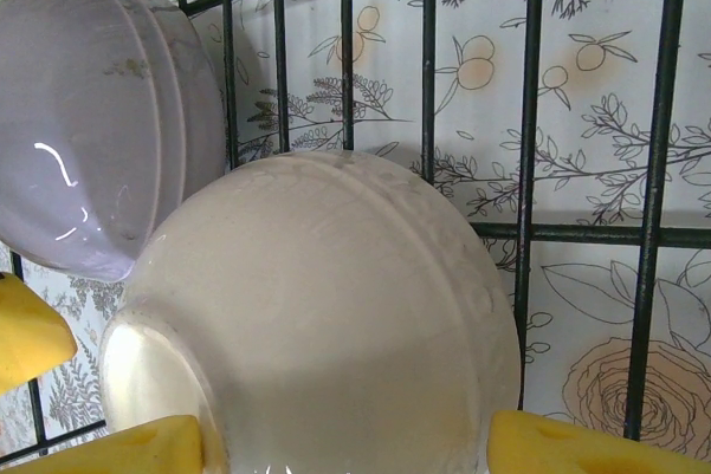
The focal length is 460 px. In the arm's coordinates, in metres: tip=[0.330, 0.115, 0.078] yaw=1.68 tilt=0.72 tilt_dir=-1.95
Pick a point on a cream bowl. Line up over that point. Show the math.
Cream bowl: at (314, 330)
Where the gripper would land: (346, 434)
Offset right in the picture ≈ -0.004 m
Offset up in the picture ≈ 0.023 m
Picture right, in the arm's axes = (cos(yaw), sin(yaw)) = (cos(1.68), sin(1.68)) = (-0.109, 0.994)
Picture up, in the arm's axes = (-sin(yaw), cos(yaw)) = (-0.994, -0.109)
Move = offset right * picture right + offset up * picture up = -0.004 * (-0.109, 0.994) + 0.023 * (-0.994, -0.109) = (-0.022, -0.006) m
Goal = tip + move = (0.330, 0.115) + (-0.022, -0.006) = (0.308, 0.109) m
Length of the move = sqrt((-0.022)^2 + (-0.006)^2) = 0.023 m
Lined up already (within 0.02 m)? 0.023 >= 0.02, so no
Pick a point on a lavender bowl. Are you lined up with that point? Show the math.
Lavender bowl: at (77, 117)
Where the gripper would land: (346, 434)
Offset right in the picture ≈ -0.098 m
Offset up in the picture ≈ 0.073 m
Picture right, in the arm's axes = (cos(yaw), sin(yaw)) = (cos(1.68), sin(1.68)) = (-0.109, 0.994)
Picture up, in the arm's axes = (-sin(yaw), cos(yaw)) = (-0.994, -0.109)
Move = offset right * picture right + offset up * picture up = -0.098 * (-0.109, 0.994) + 0.073 * (-0.994, -0.109) = (-0.062, -0.105) m
Goal = tip + move = (0.330, 0.115) + (-0.062, -0.105) = (0.268, 0.010) m
Length of the move = sqrt((-0.062)^2 + (-0.105)^2) = 0.122 m
Lined up (within 0.02 m)? 0.122 >= 0.02, so no
